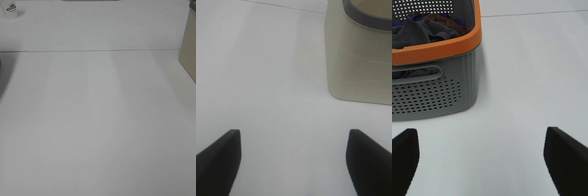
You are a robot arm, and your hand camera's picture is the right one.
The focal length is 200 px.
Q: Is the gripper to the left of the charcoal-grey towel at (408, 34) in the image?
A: No.
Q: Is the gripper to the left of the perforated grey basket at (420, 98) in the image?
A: No.
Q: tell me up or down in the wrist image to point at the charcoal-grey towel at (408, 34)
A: Up.
